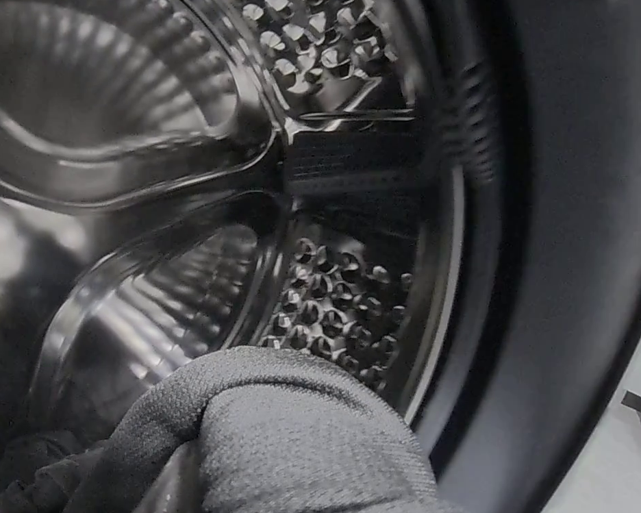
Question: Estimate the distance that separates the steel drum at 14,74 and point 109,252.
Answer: roughly 14.6cm

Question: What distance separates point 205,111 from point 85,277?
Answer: roughly 17.8cm

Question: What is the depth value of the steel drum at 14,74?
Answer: roughly 15.9cm

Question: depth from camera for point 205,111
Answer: roughly 29.0cm

